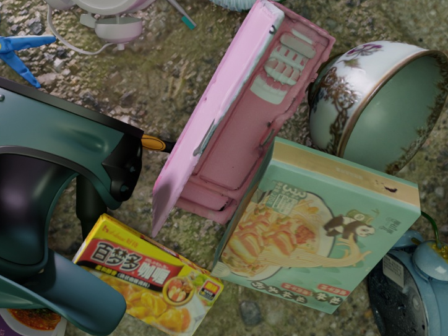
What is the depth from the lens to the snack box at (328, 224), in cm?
56.1
